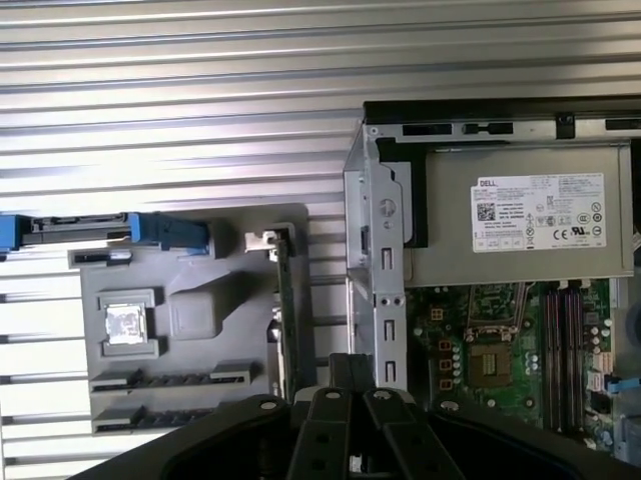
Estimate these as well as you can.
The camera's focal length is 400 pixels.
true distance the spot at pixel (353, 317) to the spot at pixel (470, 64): 26.4 cm
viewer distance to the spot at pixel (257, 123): 37.8 cm
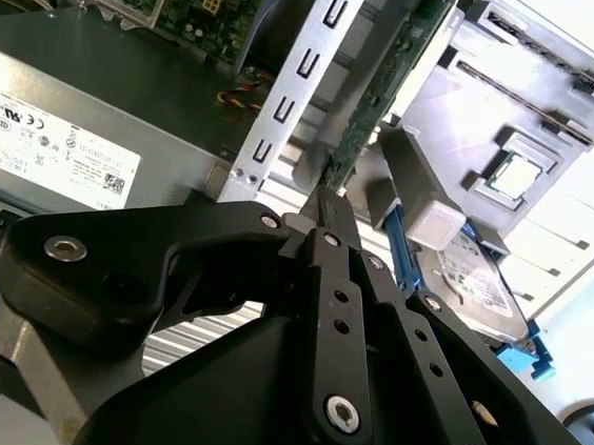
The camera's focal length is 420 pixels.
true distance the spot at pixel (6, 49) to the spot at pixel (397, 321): 21.2 cm
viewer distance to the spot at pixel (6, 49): 19.4 cm
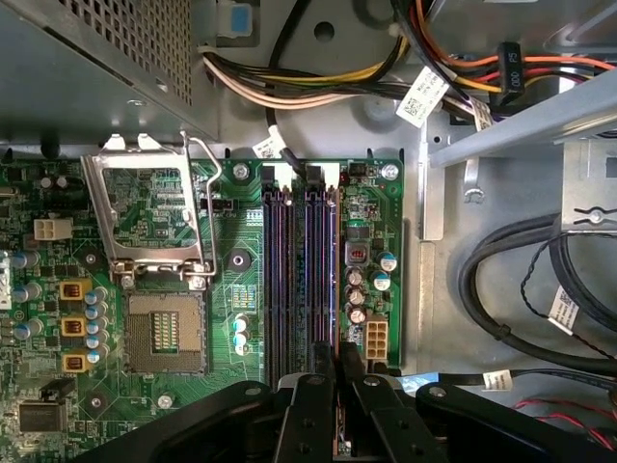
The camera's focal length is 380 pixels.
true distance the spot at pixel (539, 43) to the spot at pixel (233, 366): 20.6 cm
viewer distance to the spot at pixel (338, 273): 18.1 cm
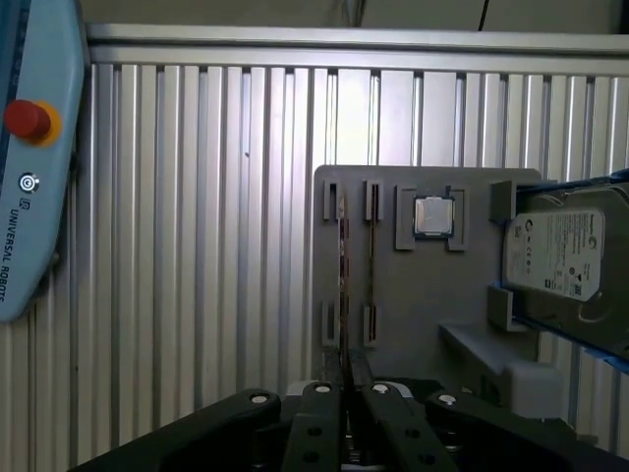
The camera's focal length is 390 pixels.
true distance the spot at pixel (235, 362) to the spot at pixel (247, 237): 11.7 cm
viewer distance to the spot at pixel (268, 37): 35.1 cm
